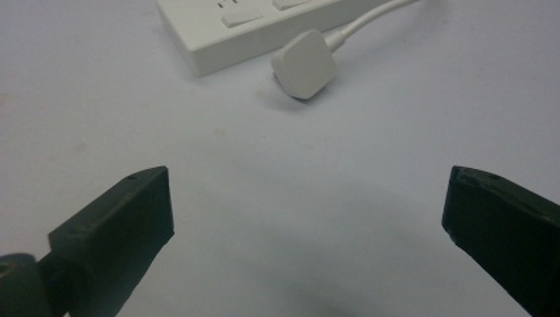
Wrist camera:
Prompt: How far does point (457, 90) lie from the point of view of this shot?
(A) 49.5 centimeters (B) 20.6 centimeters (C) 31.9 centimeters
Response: B

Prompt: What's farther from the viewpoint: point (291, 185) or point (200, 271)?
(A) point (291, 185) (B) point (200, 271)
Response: A

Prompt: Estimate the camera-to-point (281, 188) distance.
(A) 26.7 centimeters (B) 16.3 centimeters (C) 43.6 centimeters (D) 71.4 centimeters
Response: B

